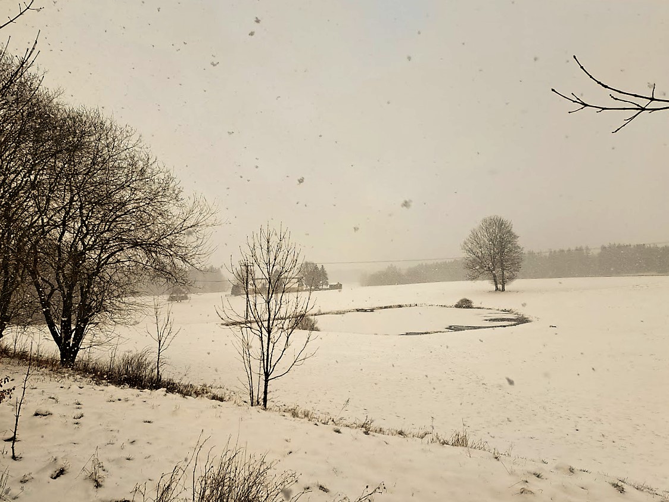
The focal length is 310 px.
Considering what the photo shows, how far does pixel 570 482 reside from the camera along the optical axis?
4.91 meters

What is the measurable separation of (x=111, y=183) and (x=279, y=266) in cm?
583

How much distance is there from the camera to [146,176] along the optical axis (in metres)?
10.8

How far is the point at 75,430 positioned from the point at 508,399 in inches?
490

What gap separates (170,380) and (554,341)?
20.9m

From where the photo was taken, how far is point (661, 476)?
644 cm

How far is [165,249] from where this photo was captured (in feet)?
34.6

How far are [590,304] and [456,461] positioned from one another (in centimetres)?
3563

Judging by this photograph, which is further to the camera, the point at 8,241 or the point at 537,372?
the point at 537,372

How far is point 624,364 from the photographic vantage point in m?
14.7

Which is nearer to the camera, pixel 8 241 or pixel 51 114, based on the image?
pixel 8 241

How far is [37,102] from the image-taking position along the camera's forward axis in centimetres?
631

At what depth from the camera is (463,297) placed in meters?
44.6

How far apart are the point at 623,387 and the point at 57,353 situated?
2359 centimetres

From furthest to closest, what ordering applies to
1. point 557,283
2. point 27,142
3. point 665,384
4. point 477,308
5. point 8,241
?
point 557,283
point 477,308
point 665,384
point 27,142
point 8,241

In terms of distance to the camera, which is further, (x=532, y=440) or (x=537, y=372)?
(x=537, y=372)

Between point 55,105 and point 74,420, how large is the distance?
9190mm

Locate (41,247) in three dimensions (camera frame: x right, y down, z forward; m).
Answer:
(-5.28, -0.06, 5.68)

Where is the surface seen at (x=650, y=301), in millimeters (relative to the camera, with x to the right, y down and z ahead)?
(29656, 4744, 29474)

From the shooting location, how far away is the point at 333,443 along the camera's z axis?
570cm

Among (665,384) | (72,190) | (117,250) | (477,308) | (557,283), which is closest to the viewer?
(72,190)

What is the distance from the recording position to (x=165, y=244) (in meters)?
10.6

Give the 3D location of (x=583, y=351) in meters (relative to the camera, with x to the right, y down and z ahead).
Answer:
(13.54, 5.47, 17.09)
